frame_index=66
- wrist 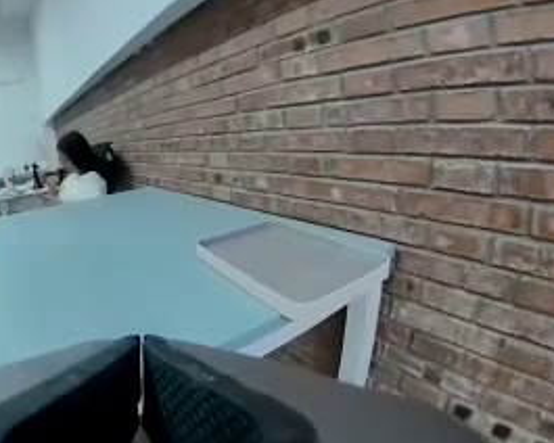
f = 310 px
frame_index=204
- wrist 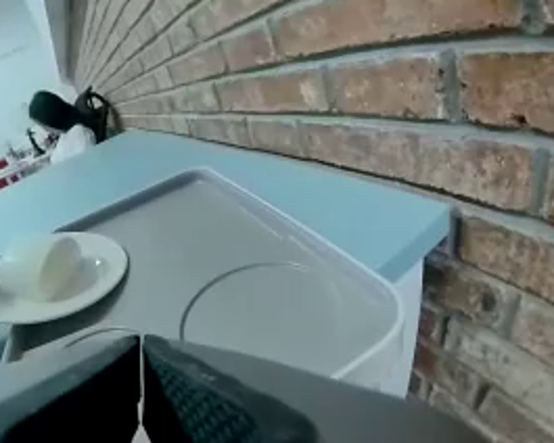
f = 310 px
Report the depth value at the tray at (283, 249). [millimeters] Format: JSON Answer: {"value_mm": 238}
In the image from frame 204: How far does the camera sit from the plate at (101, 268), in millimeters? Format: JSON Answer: {"value_mm": 249}
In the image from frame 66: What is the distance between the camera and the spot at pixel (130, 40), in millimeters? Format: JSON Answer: {"value_mm": 1065}
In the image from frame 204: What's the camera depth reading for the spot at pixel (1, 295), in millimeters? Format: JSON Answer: {"value_mm": 190}
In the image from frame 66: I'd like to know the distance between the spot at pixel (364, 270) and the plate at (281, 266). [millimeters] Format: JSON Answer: {"value_mm": 138}
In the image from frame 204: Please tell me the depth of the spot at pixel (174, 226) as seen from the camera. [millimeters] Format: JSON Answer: {"value_mm": 302}
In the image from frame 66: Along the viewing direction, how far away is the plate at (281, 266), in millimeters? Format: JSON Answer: {"value_mm": 577}
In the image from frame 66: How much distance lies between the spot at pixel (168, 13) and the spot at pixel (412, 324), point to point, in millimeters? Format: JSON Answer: {"value_mm": 1119}
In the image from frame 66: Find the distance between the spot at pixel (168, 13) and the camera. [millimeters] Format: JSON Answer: {"value_mm": 882}
